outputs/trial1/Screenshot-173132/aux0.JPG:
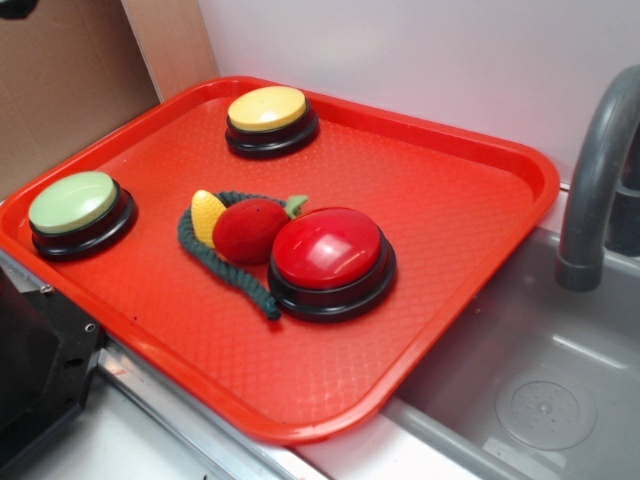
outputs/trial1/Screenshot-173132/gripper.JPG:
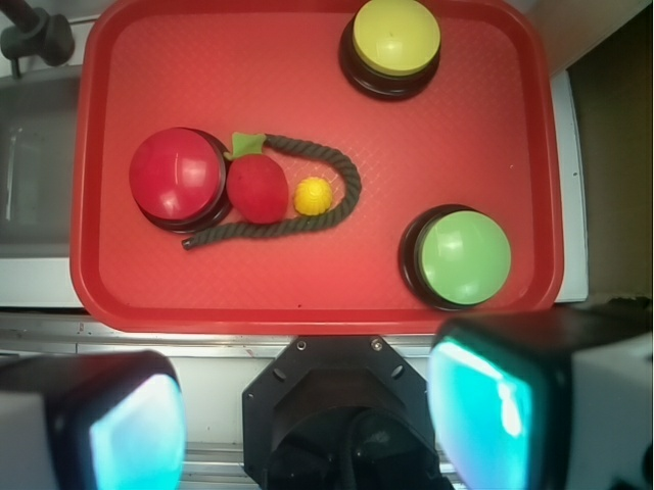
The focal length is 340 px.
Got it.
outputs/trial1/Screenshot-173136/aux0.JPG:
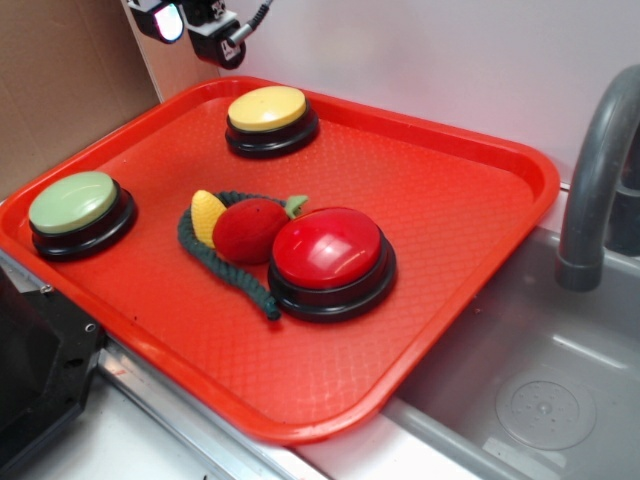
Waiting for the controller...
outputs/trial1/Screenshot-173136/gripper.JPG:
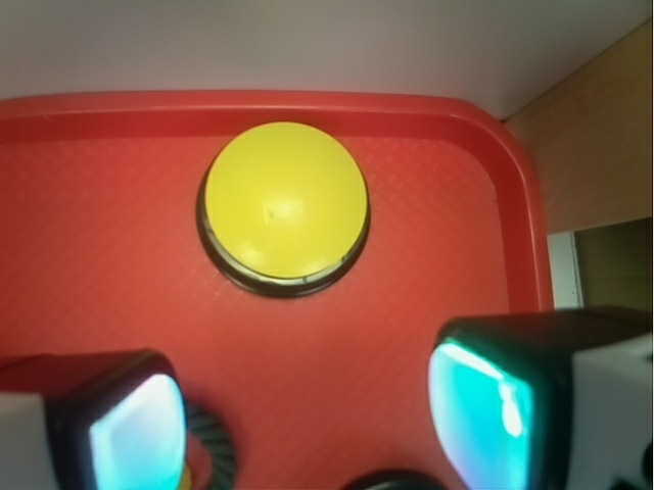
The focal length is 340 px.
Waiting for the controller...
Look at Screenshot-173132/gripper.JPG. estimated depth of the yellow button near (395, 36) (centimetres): 26
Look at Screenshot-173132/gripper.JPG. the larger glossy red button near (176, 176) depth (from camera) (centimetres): 24
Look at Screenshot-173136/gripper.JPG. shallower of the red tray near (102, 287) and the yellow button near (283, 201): yellow button
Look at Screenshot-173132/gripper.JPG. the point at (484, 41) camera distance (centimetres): 30
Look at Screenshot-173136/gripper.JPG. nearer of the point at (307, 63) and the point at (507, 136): point at (307, 63)
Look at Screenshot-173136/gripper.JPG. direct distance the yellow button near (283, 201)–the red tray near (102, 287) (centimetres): 10
